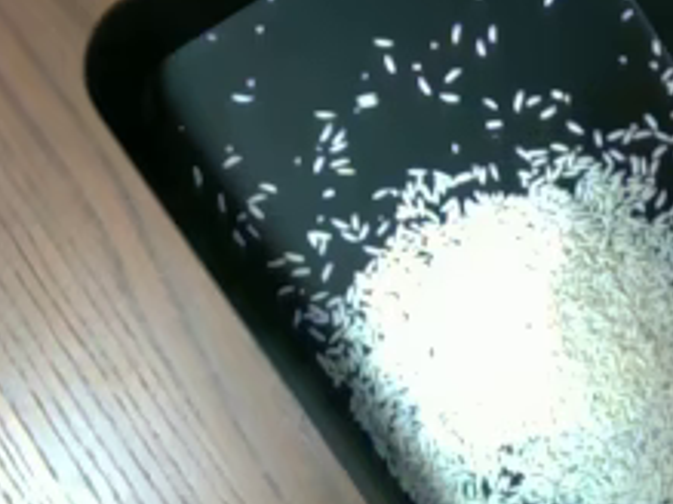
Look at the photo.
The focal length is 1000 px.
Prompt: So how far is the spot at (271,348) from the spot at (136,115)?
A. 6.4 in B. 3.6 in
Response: B

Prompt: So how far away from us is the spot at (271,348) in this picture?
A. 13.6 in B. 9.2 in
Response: A

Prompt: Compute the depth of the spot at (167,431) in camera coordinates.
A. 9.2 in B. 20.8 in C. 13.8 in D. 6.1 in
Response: C

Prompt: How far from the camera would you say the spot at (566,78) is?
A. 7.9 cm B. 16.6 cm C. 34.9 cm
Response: C

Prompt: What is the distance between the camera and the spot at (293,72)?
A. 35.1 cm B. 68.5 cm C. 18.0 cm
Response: A

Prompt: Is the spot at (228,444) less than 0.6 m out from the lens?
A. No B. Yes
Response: B

